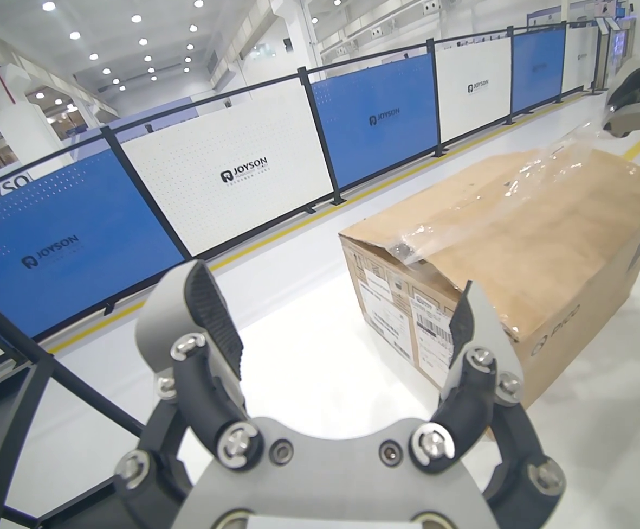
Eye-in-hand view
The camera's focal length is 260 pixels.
The estimated distance from the surface at x=512, y=311 to the surface at x=209, y=134 is 7.8 ft.
The photo places the surface at x=486, y=122 at a depth of 10.7 ft.
The surface at x=512, y=311 sits 0.5 ft from the camera.
From the viewpoint of this photo, the surface at x=603, y=383 is 0.8 ft away.
The camera's distance to the surface at x=295, y=227 comes out to 8.3 ft.
The camera sees the surface at x=252, y=260 at a depth of 7.3 ft.
